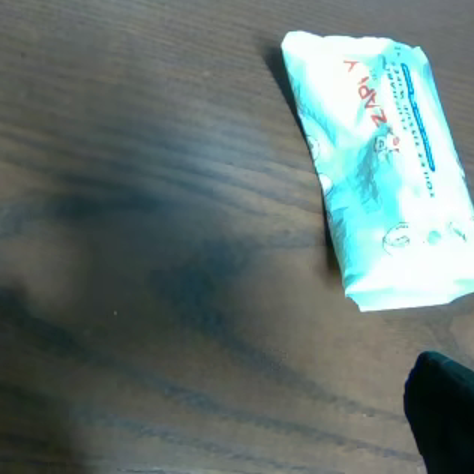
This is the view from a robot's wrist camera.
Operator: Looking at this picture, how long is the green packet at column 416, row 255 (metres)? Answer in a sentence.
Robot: It comes to about 0.115 metres.
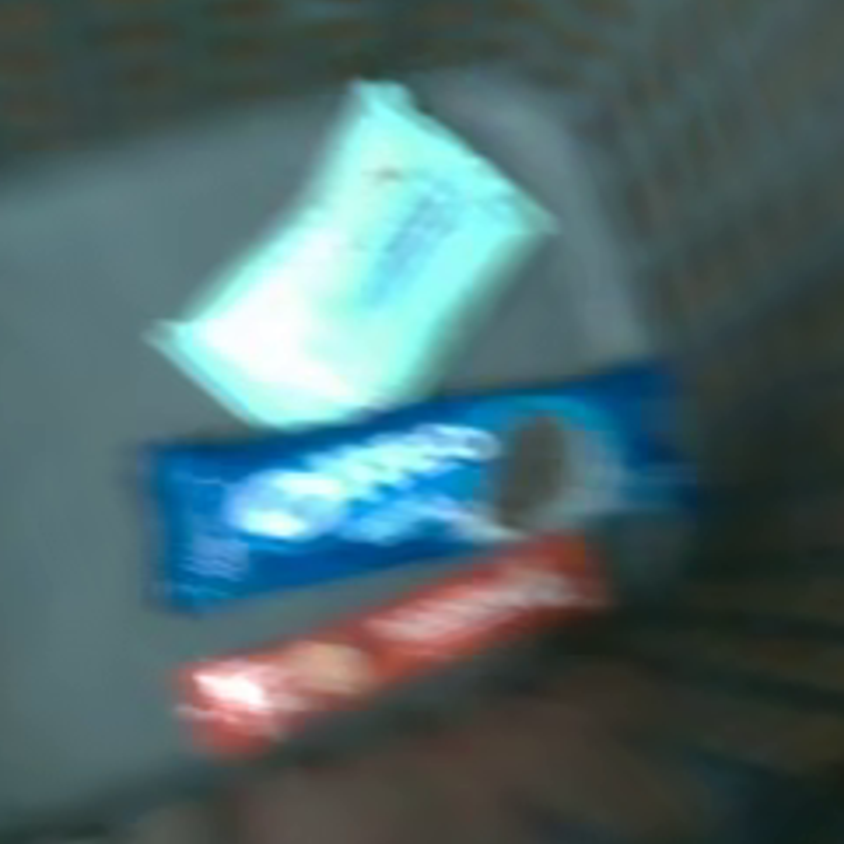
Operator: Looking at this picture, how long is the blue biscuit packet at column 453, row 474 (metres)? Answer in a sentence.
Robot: It comes to about 0.196 metres.
